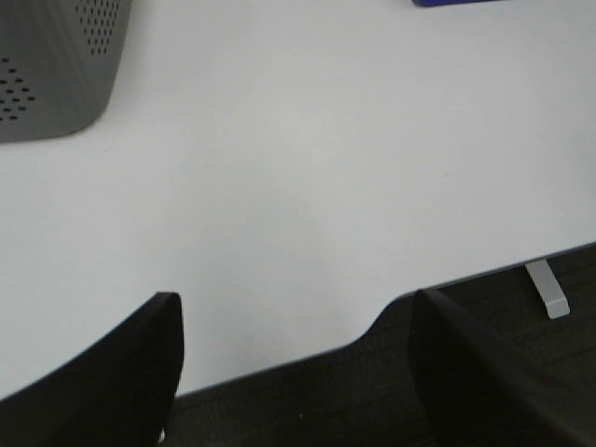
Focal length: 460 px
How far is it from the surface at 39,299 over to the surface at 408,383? 879 mm
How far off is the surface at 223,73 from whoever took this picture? 411 mm
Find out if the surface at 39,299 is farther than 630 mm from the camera no
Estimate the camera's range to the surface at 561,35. 464 mm
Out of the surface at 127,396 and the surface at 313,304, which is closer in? the surface at 127,396
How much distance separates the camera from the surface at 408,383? 1008 mm
